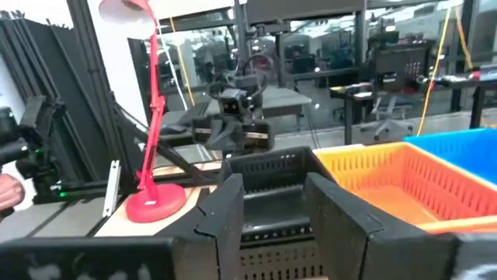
Input: Quick check: the orange basket near (429, 193) or the black basket near (278, 248), which is closer to the claw?
Output: Closest is the black basket.
Input: The blue basket near (464, 147), relative to the gripper: left side or right side?
Output: Right, judging by the image.
Input: Depth reading at the blue basket near (464, 147)?
Output: 0.329 metres, roughly.
